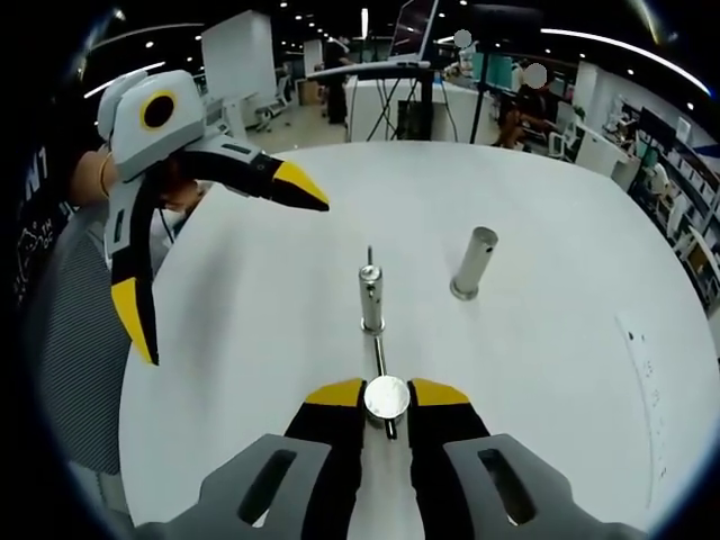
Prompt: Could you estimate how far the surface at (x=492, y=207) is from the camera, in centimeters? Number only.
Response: 28.7

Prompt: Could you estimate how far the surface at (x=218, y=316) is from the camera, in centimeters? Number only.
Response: 18.6

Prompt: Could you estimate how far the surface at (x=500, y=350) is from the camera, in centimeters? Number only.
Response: 16.5

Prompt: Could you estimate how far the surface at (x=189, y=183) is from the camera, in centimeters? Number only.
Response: 14.7

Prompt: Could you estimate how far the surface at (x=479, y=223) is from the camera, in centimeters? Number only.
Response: 26.4

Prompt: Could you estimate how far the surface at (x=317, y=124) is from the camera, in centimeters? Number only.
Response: 306.4

